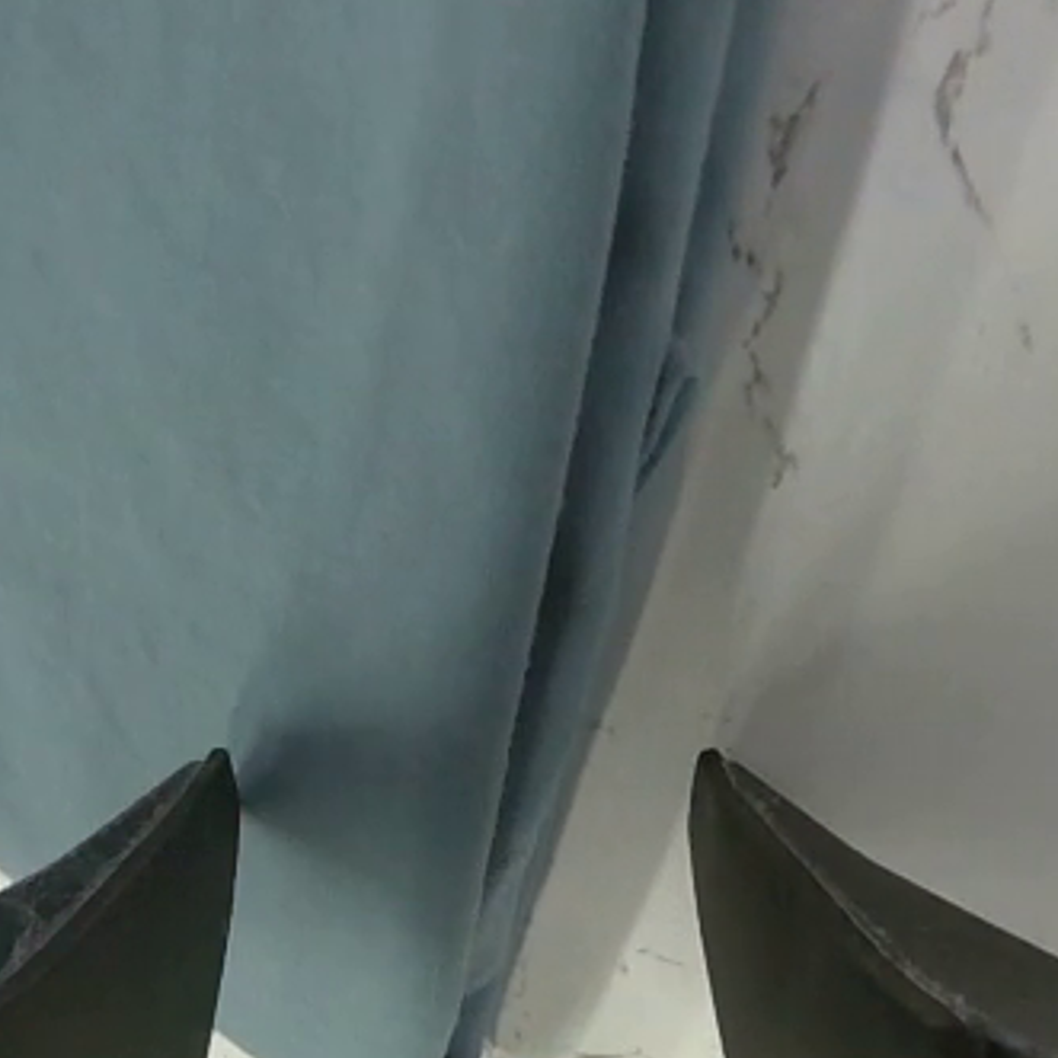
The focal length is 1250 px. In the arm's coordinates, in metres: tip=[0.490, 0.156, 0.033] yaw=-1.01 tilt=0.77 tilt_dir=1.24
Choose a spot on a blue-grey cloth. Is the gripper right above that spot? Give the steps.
Blue-grey cloth: pixel (75, 308)
Spot straight below the gripper: (460, 797)
Error right in the image ≈ -0.051 m
Error up in the image ≈ 0.056 m
Image right, in the arm's axes = (cos(yaw), sin(yaw)) = (cos(-1.01), sin(-1.01)) = (0.532, -0.847)
Image up, in the arm's axes = (-sin(yaw), cos(yaw)) = (0.847, 0.532)
Move = error right · image right + error up · image up = -0.051 · (0.532, -0.847) + 0.056 · (0.847, 0.532) = (0.020, 0.073) m
New position = tip + move = (0.490, 0.156) + (0.020, 0.073) = (0.510, 0.229) m
Distance to move = √(0.020² + 0.073²) = 0.076 m
Lined up (within 0.02 m)? 0.076 ≥ 0.02, so no
